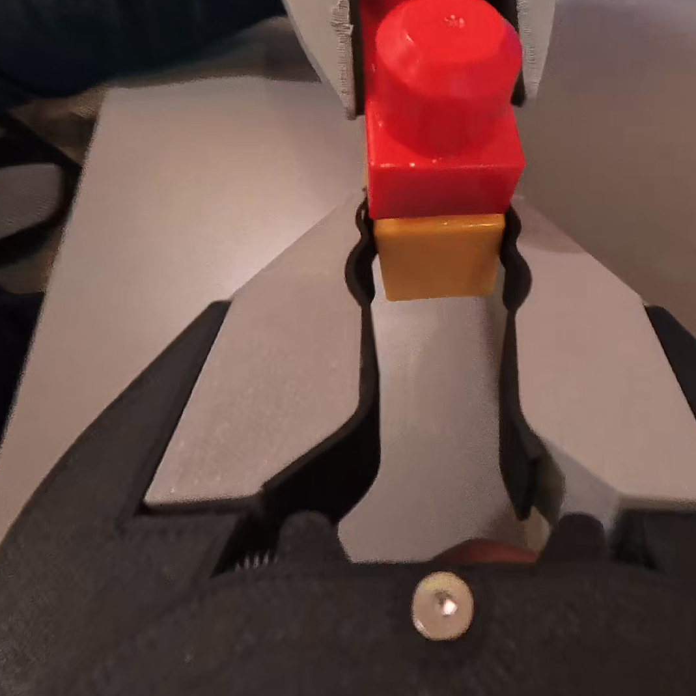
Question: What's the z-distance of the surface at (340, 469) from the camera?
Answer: 7.5 centimeters

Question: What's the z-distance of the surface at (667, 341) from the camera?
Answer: 7.9 centimeters

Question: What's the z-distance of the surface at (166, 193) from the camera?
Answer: 26.9 centimeters

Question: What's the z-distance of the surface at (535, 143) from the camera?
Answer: 20.5 centimeters

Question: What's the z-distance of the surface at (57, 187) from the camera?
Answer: 49.1 centimeters

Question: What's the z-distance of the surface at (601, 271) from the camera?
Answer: 9.4 centimeters

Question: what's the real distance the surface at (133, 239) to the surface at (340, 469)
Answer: 22.7 centimeters

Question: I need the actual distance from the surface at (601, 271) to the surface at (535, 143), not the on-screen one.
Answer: 13.8 centimeters

